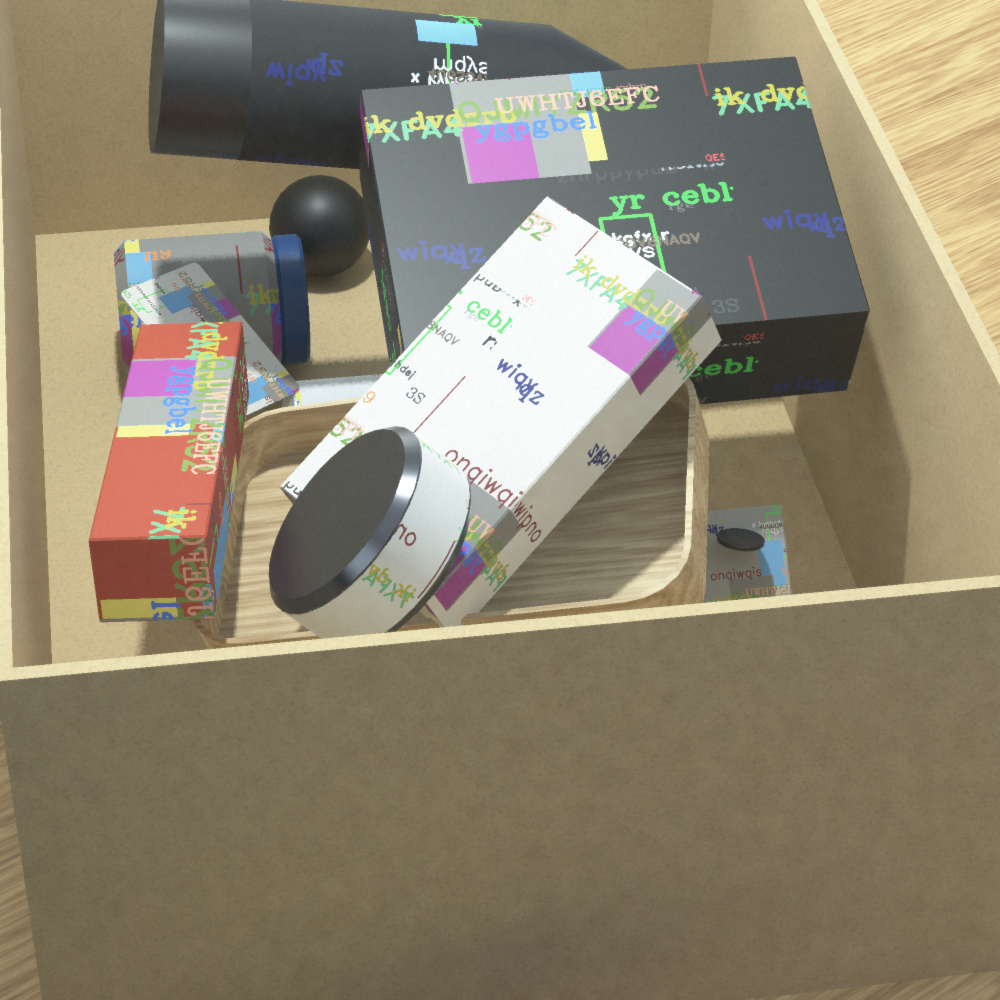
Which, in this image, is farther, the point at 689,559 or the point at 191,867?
the point at 689,559

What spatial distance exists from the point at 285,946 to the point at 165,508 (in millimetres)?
178

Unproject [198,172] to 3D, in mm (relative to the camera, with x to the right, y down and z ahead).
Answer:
(-172, -186, 1446)

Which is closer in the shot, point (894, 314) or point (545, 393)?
point (545, 393)

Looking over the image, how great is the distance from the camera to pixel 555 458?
3.331 feet

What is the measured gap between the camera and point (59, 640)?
3.931ft

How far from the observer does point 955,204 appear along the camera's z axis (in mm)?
1506

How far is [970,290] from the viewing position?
56.65 inches

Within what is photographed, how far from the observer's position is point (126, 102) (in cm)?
140.9

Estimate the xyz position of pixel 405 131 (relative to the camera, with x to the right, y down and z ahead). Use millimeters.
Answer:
(-42, -165, 1136)

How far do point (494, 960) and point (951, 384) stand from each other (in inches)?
12.07

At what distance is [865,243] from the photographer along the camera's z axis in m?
1.174

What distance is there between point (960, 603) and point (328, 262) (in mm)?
575

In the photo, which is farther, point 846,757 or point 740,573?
point 740,573

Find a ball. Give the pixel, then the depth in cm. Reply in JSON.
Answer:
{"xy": [323, 223], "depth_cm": 139.1}

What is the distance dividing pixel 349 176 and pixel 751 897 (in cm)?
60.2

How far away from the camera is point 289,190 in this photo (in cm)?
140.3

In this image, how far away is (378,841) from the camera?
0.950m
